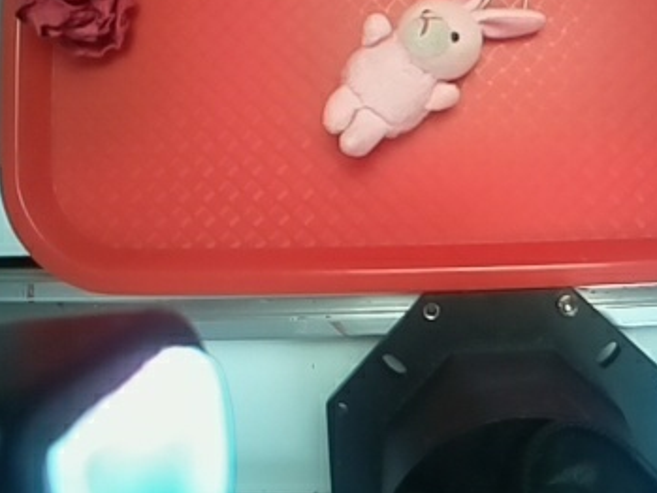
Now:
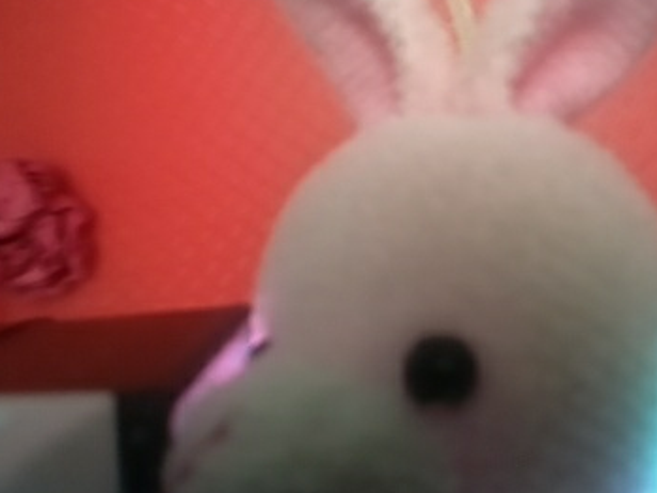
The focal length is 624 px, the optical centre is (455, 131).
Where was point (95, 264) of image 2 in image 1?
[130, 42]
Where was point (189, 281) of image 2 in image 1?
[201, 67]
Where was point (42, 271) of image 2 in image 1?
[97, 29]
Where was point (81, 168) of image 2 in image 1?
out of view
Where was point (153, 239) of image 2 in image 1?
[180, 32]
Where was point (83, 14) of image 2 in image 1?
out of view
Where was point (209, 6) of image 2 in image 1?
out of view
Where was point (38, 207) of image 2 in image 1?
out of view
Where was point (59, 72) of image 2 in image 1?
out of view
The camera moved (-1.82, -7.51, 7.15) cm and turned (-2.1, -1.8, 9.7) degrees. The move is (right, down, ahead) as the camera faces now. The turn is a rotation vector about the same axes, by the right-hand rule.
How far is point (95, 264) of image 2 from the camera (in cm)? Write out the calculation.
Same point in image 1: (130, 42)
Lens distortion: too large to triangulate
Depth by eye ≈ 22.3 cm
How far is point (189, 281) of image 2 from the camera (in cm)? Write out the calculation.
Same point in image 1: (201, 67)
Lens distortion: small
Without the rotation = (201, 67) rotated by (2.1, 1.8, -9.7) degrees = (214, 87)
Parallax in y = 87 − 281 = -194 px
Pixels from centre = 87 − 131 = -44 px
Depth = (focal length × move down − pixels from centre × move ahead) ÷ parallax = (624 × (-7.51) − (-44) × 7.15) ÷ (-194) = (-4686.24 − (-314.6)) ÷ (-194) = -4371.64 ÷ (-194) = 22.5 cm
